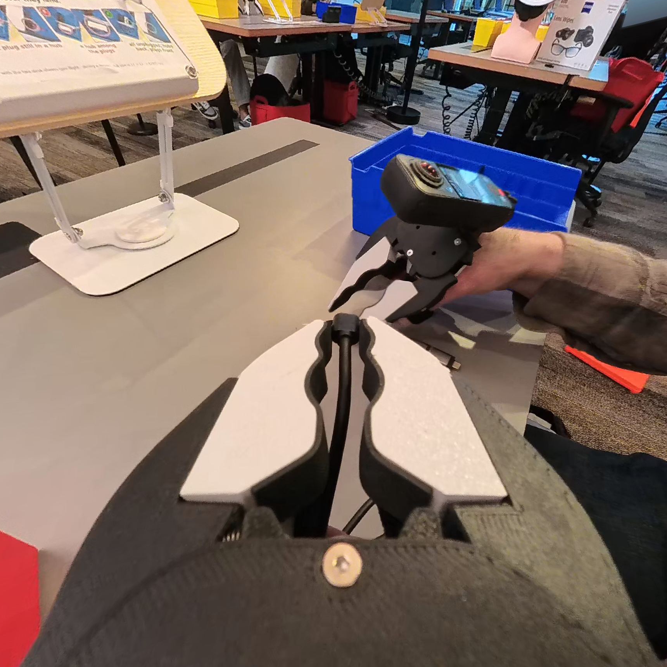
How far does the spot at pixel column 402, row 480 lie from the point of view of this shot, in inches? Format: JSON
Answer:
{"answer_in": 2.5}
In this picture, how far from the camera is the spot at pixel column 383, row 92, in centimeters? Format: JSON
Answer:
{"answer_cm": 397.1}
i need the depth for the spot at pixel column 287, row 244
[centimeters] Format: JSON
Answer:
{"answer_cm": 46.6}
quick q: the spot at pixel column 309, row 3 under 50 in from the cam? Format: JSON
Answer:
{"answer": false}
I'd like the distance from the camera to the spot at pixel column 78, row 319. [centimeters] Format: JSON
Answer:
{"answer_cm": 34.4}
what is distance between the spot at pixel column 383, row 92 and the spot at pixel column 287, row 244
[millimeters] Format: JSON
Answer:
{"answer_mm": 4540}
